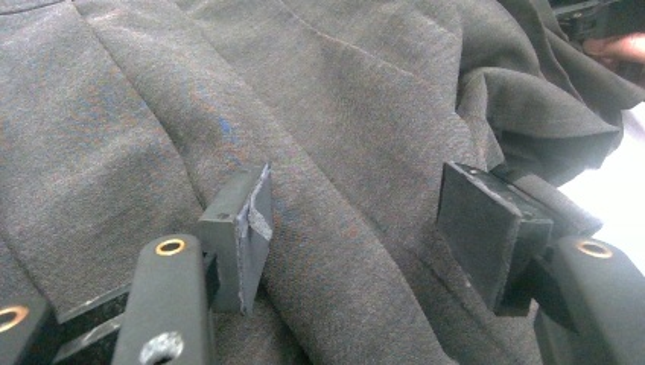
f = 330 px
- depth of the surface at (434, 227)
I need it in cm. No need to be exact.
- Approximately 13 centimeters.
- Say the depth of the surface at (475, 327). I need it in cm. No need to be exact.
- 11 centimeters or so.
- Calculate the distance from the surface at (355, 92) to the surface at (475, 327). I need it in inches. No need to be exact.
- 5 inches
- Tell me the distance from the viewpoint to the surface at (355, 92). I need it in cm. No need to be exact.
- 17 centimeters, roughly.
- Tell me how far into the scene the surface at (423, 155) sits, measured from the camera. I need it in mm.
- Around 148 millimeters.
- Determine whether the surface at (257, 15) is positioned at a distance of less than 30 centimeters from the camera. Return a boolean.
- true
